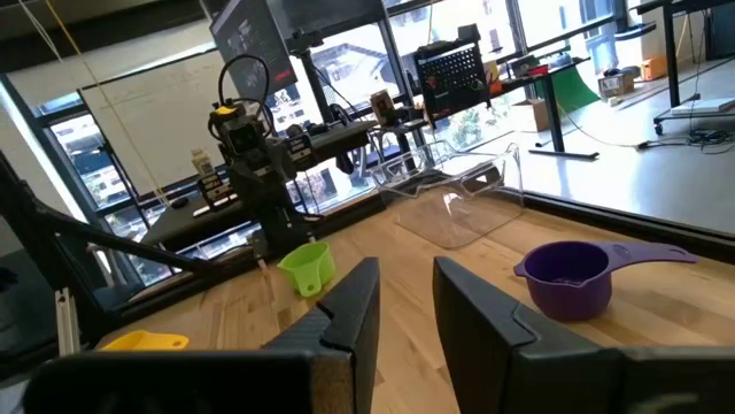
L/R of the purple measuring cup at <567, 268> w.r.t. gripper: Right.
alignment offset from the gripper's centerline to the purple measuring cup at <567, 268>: Right: 17.9 centimeters, then down: 12.9 centimeters.
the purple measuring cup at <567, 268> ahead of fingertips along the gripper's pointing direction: 22.6 centimeters.
